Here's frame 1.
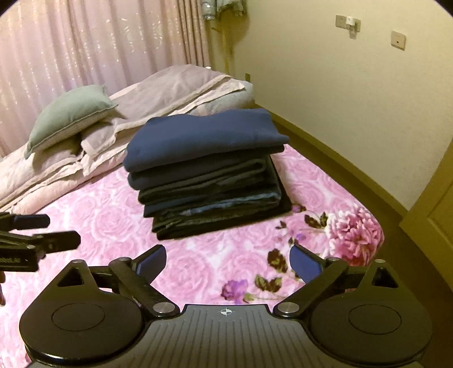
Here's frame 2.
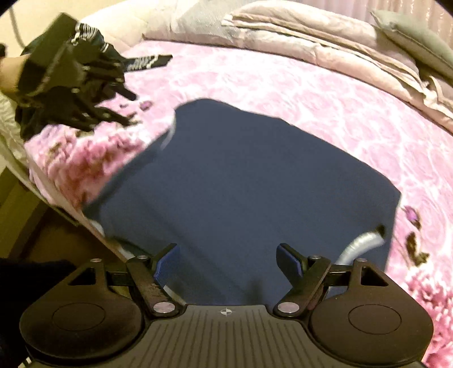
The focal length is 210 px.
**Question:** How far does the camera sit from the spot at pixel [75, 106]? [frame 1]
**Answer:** 597 millimetres

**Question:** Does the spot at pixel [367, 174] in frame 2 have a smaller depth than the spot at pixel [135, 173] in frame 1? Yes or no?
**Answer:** yes

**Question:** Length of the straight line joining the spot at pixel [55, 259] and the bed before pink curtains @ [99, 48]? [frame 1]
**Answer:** 1508 millimetres

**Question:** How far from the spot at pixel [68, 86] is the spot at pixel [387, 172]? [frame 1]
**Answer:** 2337 millimetres

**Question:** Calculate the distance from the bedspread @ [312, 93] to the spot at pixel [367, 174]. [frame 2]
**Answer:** 259 millimetres

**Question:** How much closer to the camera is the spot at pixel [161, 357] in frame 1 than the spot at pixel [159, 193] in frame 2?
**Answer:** 266 millimetres

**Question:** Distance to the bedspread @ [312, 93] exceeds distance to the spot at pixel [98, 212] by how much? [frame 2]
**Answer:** 145 millimetres

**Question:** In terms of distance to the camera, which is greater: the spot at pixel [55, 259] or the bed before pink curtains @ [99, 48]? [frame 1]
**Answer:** the bed before pink curtains @ [99, 48]

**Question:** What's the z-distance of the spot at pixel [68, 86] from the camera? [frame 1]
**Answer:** 1124 millimetres

